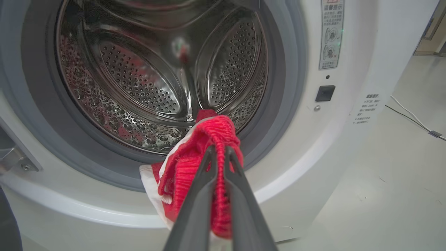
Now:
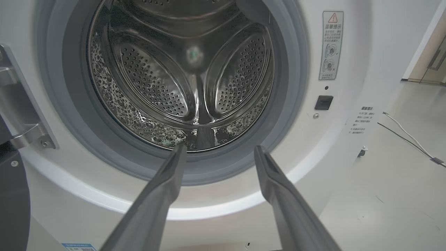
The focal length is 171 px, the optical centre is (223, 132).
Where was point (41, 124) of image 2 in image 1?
[18, 148]
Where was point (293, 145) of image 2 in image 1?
[293, 141]
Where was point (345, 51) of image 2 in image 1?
[348, 34]
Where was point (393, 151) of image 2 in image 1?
[391, 128]
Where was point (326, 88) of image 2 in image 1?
[327, 77]
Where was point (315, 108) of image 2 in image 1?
[316, 100]
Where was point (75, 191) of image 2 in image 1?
[67, 210]
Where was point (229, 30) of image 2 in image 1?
[214, 16]
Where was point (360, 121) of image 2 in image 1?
[364, 110]
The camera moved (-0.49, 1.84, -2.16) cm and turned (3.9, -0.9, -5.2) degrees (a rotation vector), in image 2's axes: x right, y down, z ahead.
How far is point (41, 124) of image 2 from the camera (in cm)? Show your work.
Same point in image 1: (18, 148)
Lens distortion: too large to triangulate
Depth ~ 21.4 cm
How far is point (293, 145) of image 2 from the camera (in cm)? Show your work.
Same point in image 1: (293, 141)
Lens distortion: small
Corrected for the turn = (293, 141) rotated by (-3.9, 0.9, 5.2) degrees = (295, 159)
Shift in y = 159 - 145 = 14 px
Pixels from centre = 159 - 132 = 27 px
Depth = (focal length * move down - pixels from centre * move ahead) / shift = (171 * 1.84 - 27 * (-2.16)) / 14 = (314.64 - (-58.32)) / 14 = 372.96 / 14 = 26.6 cm
